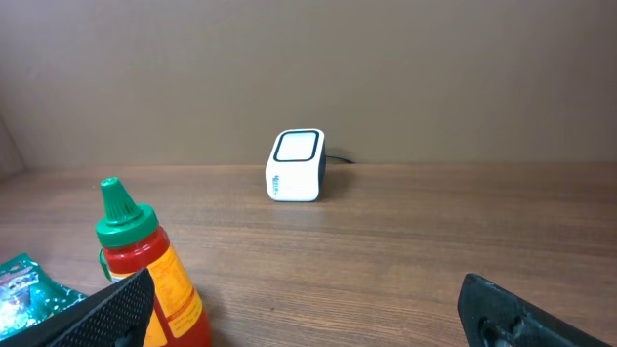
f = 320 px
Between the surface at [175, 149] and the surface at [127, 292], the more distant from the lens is the surface at [175, 149].
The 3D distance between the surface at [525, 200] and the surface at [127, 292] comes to 51.3 cm.
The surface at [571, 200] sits 43.7 cm from the camera.
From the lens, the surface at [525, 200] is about 45.0 cm away.
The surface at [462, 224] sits 41.8 cm from the camera.
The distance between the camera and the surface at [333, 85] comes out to 58.3 cm.
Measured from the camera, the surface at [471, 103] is 53.9 cm away.
